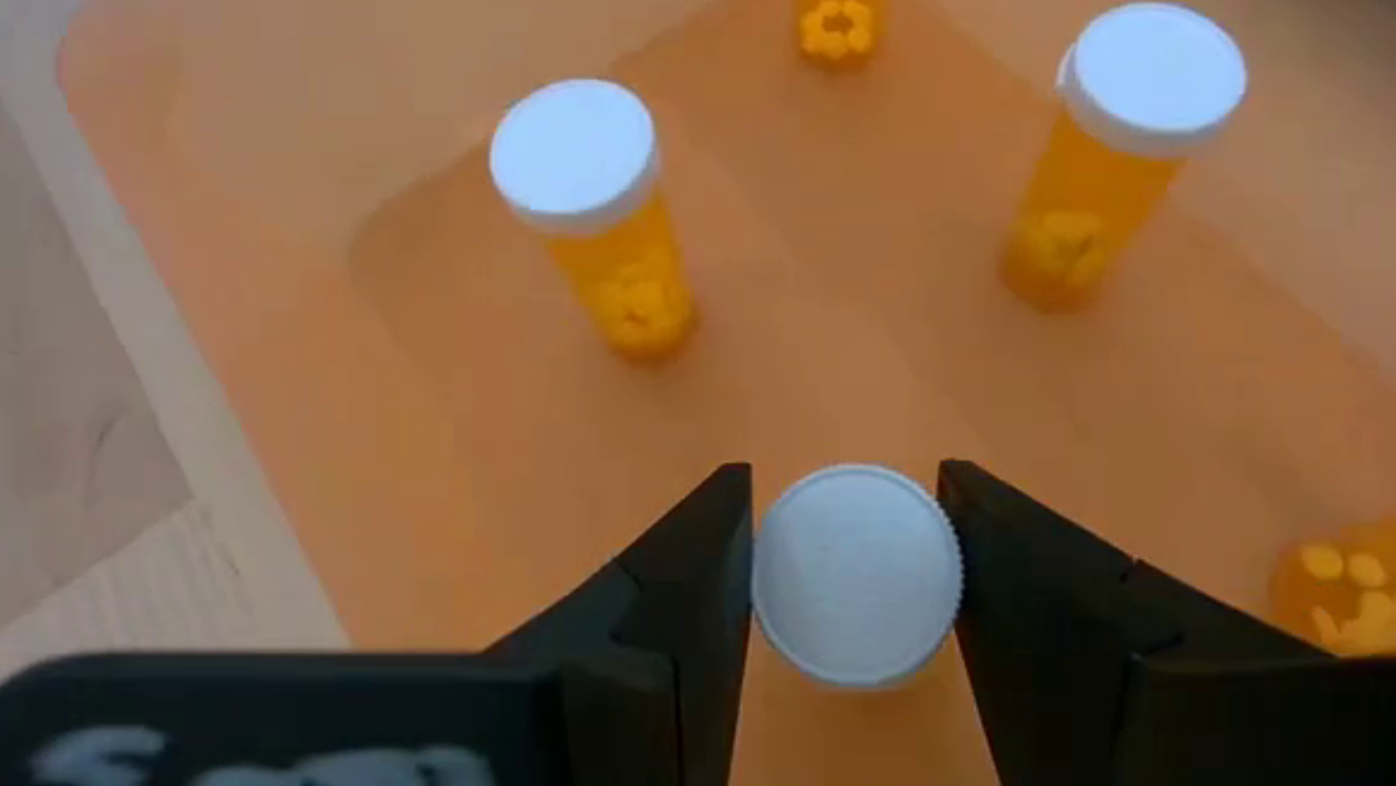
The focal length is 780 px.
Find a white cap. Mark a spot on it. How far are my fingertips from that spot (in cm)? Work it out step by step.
Where the fingertips would meet: at (841, 491), depth ≈ 10.9 cm
White cap: at (854, 572), depth ≈ 9.0 cm
Forward = object depth - fingertip depth = 9.0 - 10.9 = -1.9 cm
Right of the fingertips ≈ 0.0 cm
Down from the fingertips ≈ 0.6 cm
Total distance = sqrt(forward^2 + right^2 + down^2) = sqrt((-1.9)^2 + 0.0^2 + 0.6^2) = 2.0 cm
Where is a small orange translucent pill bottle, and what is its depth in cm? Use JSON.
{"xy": [572, 150], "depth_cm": 11.9}
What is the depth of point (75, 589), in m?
0.16
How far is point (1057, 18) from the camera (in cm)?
20.4
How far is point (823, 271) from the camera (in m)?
0.18
